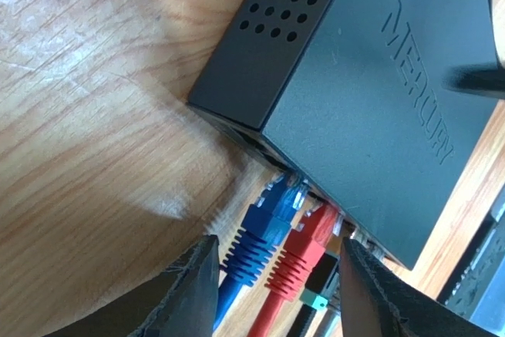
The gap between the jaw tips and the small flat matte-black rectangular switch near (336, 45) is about 6 centimeters.
